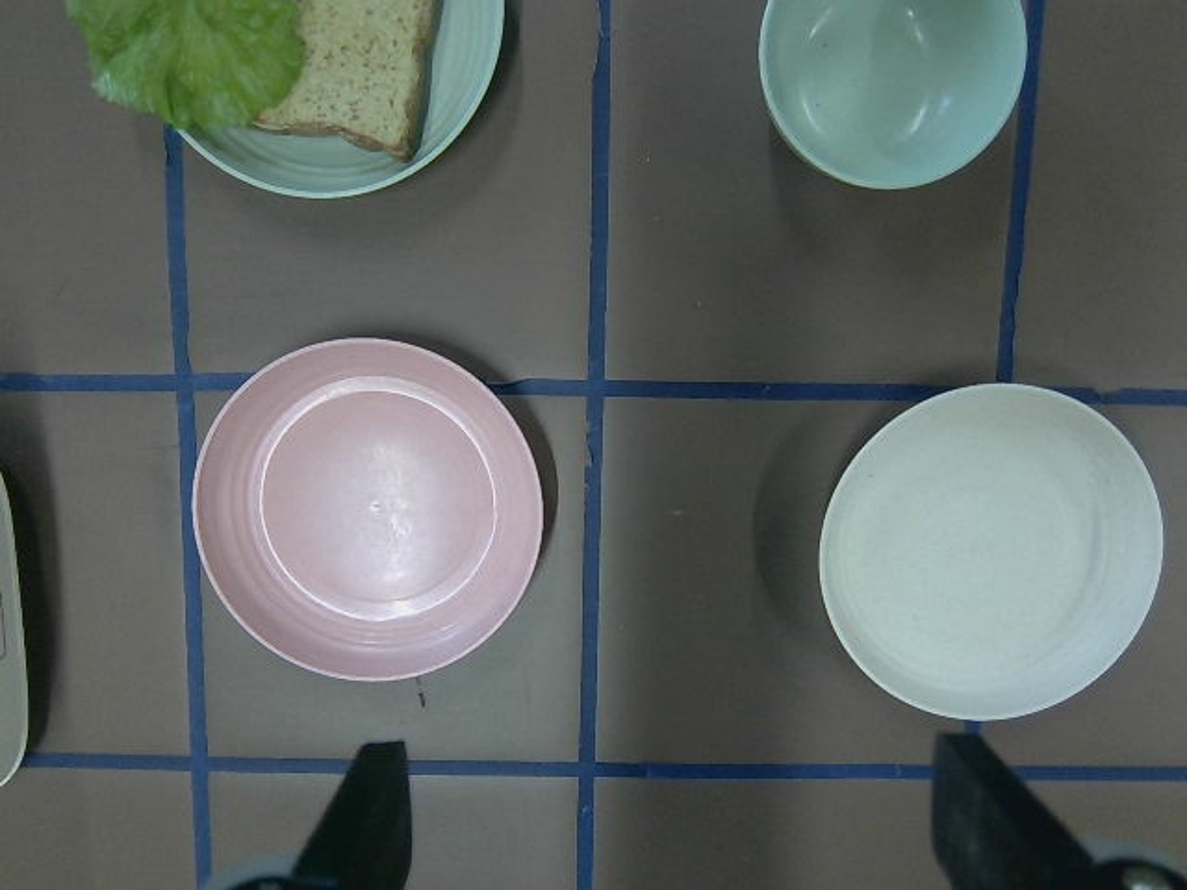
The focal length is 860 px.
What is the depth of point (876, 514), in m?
0.512
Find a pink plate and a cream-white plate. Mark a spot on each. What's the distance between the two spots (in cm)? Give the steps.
Pink plate: pixel (368, 510), depth ≈ 51.6 cm
Cream-white plate: pixel (991, 538), depth ≈ 51.6 cm
Offset across the image ≈ 37.4 cm
Depth offset = 51.6 − 51.6 = 0.0 cm
Total distance = √(offset across the image² + depth offset²) = √(37.4² + 0.0²) = 37.4 cm
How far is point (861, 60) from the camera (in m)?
0.482
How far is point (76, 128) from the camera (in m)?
0.486
